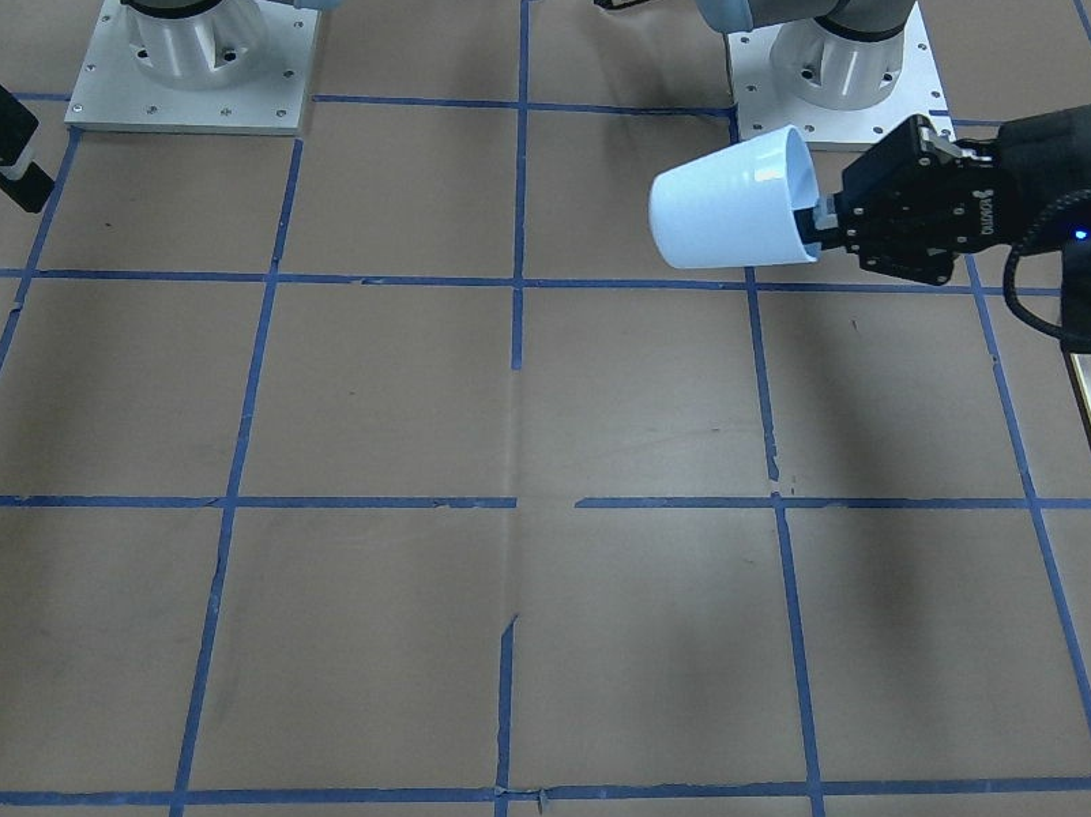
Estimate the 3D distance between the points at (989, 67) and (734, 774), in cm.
88.4
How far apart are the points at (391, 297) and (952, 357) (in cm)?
56.5
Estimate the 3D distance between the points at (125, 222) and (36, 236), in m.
0.088
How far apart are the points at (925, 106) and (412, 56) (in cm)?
60.6
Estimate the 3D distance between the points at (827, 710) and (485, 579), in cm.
30.3
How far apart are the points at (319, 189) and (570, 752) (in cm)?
63.0
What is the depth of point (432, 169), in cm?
103.8
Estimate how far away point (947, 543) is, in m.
0.857
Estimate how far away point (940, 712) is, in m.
0.780
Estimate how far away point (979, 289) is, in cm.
99.0
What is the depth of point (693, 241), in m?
0.530
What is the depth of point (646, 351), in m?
0.937
